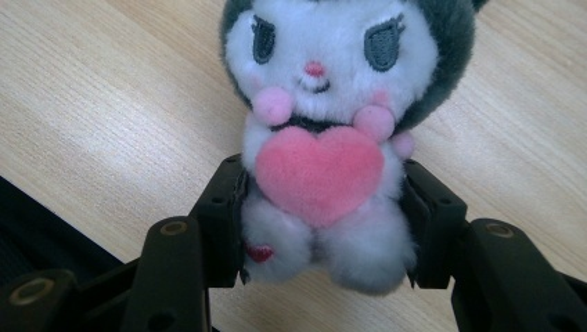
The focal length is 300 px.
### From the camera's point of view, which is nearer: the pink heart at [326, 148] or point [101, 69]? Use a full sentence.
Between the pink heart at [326, 148] and point [101, 69], the one more in the foreground is the pink heart at [326, 148].

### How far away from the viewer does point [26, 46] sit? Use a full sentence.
Looking through the camera, point [26, 46] is about 13.4 cm away.

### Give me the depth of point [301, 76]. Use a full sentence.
In camera coordinates, point [301, 76] has a depth of 6.4 cm.

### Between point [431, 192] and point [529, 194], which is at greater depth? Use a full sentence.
Between point [431, 192] and point [529, 194], the more distant from the lens is point [529, 194].

